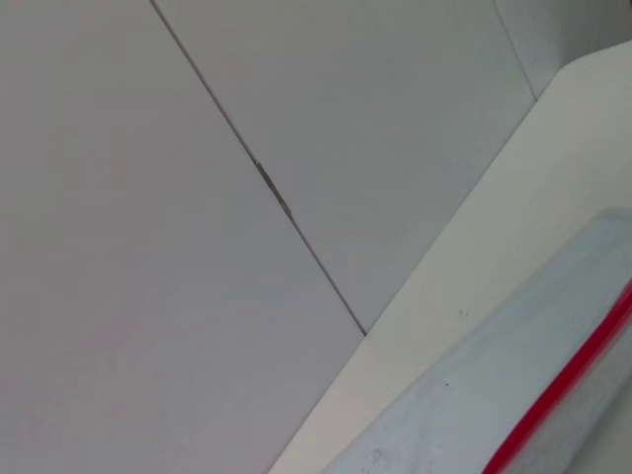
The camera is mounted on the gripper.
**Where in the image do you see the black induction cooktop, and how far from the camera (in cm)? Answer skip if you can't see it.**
skip

